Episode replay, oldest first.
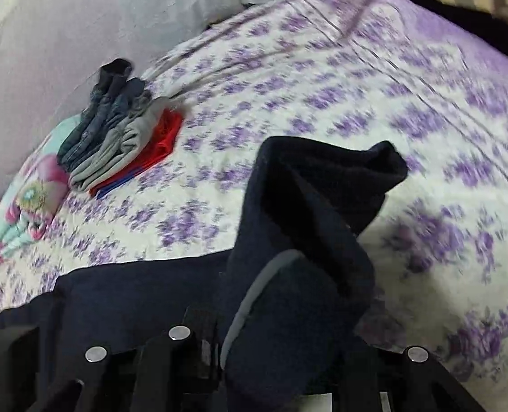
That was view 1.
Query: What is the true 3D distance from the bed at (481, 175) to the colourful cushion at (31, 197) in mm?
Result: 792
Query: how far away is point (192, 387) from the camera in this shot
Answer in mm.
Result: 65
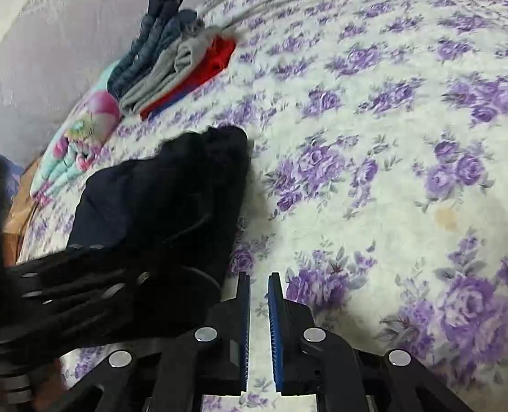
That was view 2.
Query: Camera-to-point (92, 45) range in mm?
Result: 718
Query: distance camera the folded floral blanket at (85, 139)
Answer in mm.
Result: 562
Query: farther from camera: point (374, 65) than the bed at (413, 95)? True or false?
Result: True
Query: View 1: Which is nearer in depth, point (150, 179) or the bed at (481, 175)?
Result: bed at (481, 175)
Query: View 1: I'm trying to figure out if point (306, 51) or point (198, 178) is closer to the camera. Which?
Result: point (198, 178)
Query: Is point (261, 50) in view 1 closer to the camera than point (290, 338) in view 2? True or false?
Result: False
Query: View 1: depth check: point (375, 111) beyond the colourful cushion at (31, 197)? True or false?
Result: False
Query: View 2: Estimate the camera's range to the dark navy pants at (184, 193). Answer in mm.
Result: 194
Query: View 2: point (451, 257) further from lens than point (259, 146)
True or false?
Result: False
